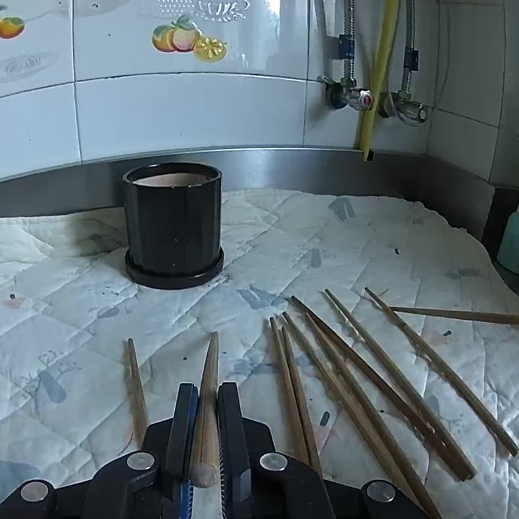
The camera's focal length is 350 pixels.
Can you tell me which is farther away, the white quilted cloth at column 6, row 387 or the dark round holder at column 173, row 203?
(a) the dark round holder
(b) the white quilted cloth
(a)
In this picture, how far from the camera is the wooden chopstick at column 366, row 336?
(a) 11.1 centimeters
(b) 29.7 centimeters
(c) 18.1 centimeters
(b)
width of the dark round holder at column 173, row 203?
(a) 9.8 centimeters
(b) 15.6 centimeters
(a)
